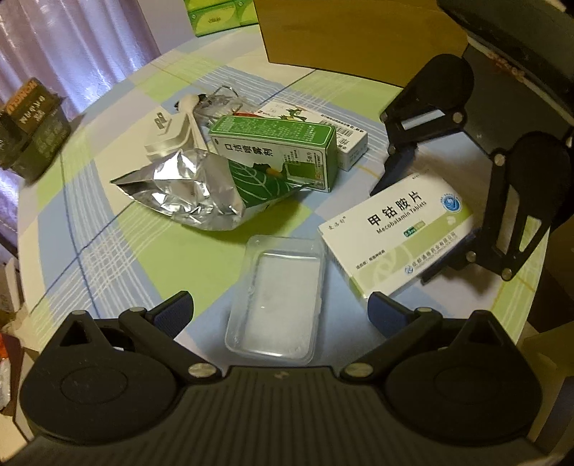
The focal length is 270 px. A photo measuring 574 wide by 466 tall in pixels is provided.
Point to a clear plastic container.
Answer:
(276, 305)

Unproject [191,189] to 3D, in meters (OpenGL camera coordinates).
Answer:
(-0.078, 0.034, -0.219)

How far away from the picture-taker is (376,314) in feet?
0.407

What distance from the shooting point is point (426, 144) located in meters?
0.256

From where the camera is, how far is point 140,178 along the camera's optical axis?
0.758ft

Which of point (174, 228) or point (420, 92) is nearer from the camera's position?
point (420, 92)

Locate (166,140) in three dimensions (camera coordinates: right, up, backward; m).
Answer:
(-0.140, 0.107, -0.291)

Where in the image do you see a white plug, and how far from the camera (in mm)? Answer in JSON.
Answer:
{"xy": [168, 132], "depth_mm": 296}

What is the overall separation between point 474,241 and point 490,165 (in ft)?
0.546

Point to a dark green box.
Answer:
(32,125)

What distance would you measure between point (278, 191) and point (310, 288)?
0.279ft

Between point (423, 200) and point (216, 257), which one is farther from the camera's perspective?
point (216, 257)

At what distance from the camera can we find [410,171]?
0.238 metres

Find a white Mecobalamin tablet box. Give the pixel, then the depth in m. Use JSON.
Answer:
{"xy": [394, 233], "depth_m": 0.184}

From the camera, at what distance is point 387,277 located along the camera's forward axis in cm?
16.9

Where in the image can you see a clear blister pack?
(219, 100)

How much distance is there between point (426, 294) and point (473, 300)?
4.4 centimetres

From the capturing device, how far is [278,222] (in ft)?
0.770

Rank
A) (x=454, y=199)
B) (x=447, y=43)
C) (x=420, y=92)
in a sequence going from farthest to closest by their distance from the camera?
(x=447, y=43), (x=454, y=199), (x=420, y=92)

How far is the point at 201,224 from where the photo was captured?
0.215 metres

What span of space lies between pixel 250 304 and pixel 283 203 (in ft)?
0.316

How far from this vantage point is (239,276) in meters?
0.215

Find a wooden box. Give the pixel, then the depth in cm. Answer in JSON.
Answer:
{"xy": [358, 32], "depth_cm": 27.5}
